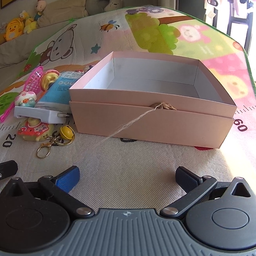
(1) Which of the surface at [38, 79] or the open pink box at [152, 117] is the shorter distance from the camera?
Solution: the open pink box at [152, 117]
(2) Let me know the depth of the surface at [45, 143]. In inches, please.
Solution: about 7.3 inches
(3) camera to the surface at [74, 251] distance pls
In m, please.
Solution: about 0.032 meters
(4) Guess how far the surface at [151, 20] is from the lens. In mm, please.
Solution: about 418 millimeters
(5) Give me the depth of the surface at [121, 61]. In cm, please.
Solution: about 30.8 centimeters
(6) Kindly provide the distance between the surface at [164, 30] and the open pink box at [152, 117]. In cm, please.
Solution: about 40.7 centimeters
